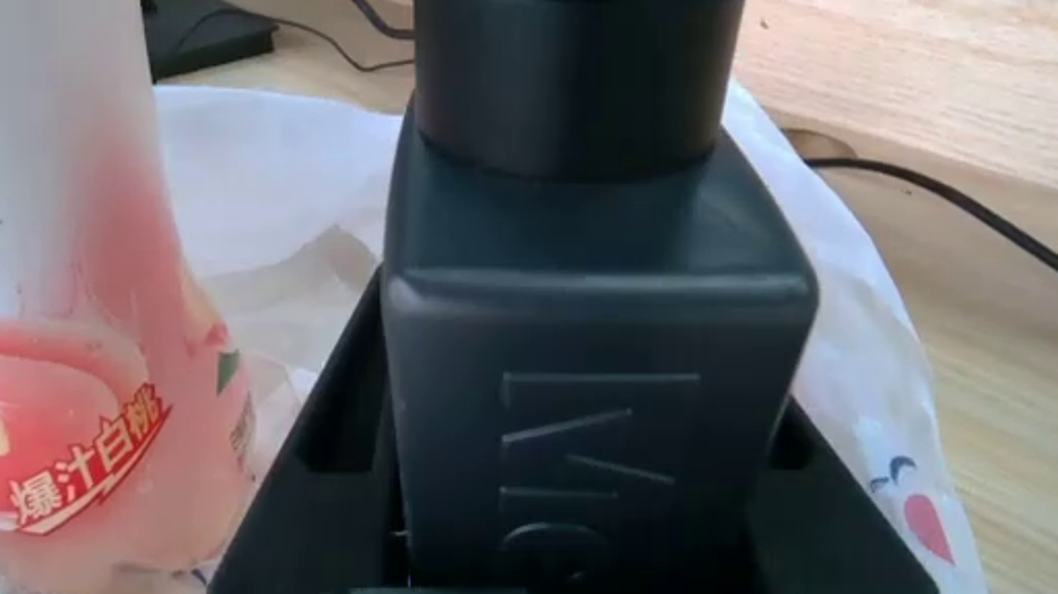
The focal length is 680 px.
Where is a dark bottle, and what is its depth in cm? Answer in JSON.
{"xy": [599, 285], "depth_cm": 5.4}
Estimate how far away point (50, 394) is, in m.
0.127
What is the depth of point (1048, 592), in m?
0.182
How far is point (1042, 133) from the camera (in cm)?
32.9
